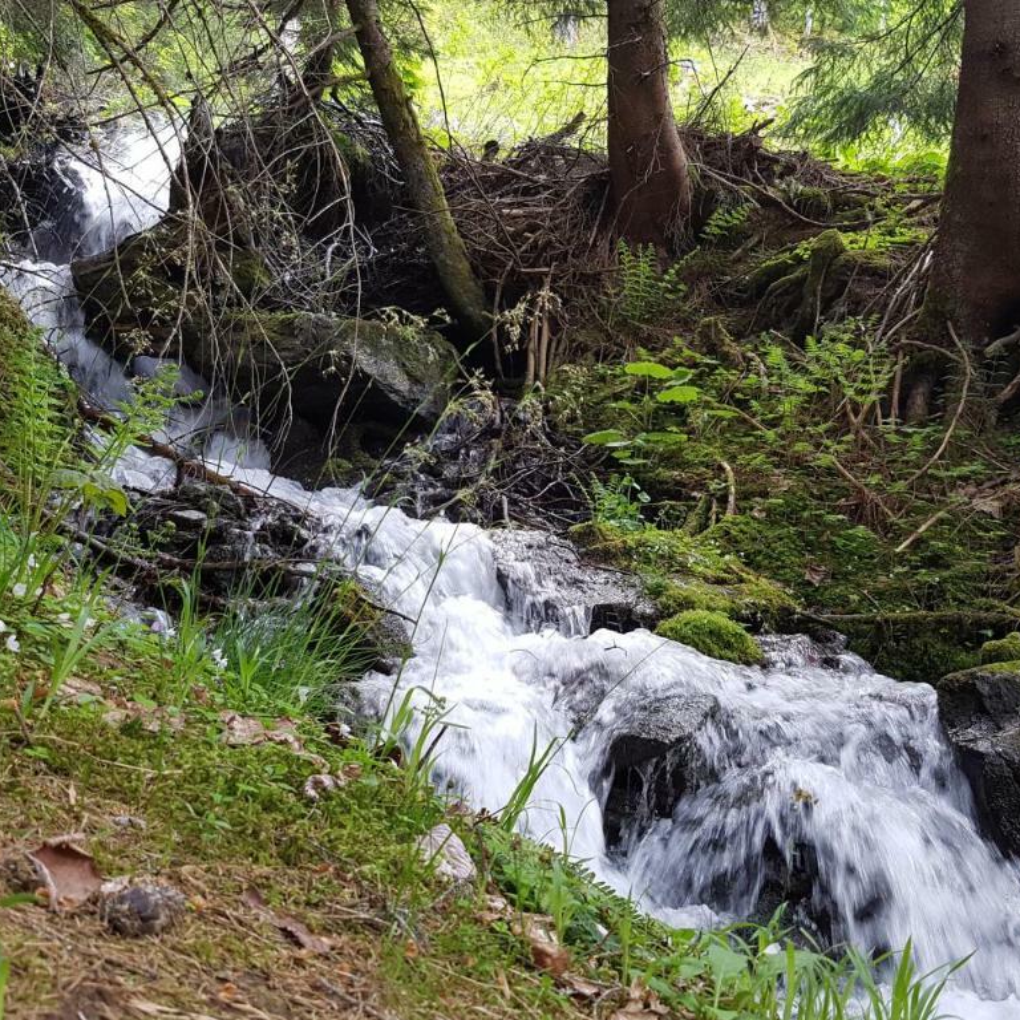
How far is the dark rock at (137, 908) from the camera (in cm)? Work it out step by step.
Edges: (99, 907), (186, 907)
Actual size ≈ 14.7 cm
Apparent size = 186 − 99 = 87 px
Focal length ≈ 970 px
Depth = focal length × actual size / apparent size = 970 × 14.7 / 87 = 163.9 cm
